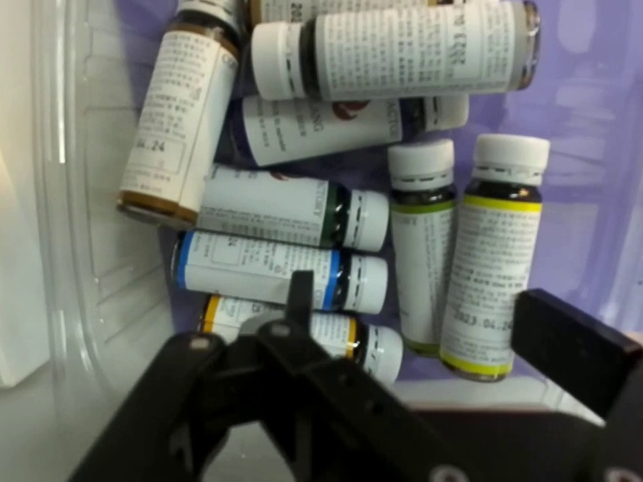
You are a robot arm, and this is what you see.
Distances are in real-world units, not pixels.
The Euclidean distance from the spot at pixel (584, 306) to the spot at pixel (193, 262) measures 0.15 m.
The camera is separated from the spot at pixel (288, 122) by 0.16 m.
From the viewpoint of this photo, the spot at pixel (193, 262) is 0.17 m away.
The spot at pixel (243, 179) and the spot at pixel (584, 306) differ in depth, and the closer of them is the spot at pixel (243, 179).
